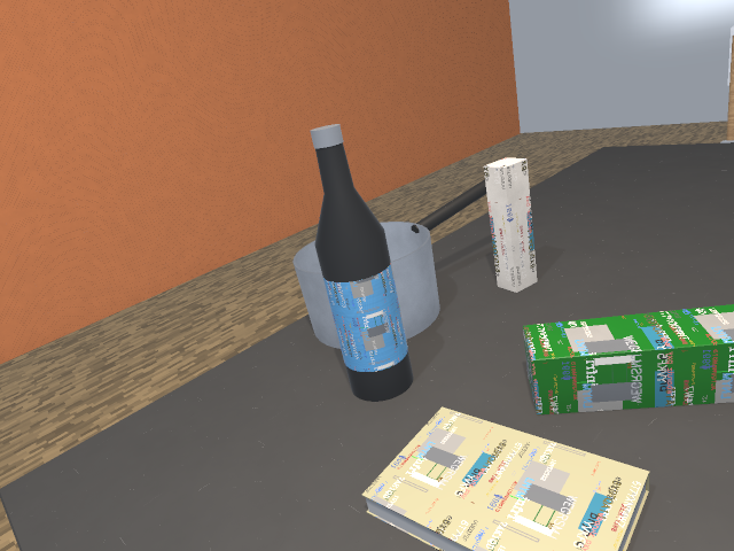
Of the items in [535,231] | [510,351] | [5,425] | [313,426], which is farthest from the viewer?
[5,425]

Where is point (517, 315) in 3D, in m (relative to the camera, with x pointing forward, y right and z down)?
(0.703, 0.205, 0.054)

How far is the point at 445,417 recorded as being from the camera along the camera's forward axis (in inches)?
19.96

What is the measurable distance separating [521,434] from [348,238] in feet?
0.803

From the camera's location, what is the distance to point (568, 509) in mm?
384

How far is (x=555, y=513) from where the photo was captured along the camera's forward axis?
38.3cm

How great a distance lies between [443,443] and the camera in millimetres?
474

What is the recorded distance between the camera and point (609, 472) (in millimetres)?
407

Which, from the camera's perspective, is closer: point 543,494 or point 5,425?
point 543,494

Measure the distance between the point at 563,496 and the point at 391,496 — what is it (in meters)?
0.135

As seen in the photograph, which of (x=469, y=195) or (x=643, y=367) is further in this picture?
(x=469, y=195)

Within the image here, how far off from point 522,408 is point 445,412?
0.082 meters

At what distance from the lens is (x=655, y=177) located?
1132 mm

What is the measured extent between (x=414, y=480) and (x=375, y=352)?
0.510 feet

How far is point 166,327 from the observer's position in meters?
2.548

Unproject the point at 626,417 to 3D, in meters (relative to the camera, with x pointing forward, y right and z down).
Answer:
(0.487, 0.244, 0.133)

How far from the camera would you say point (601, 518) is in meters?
0.372
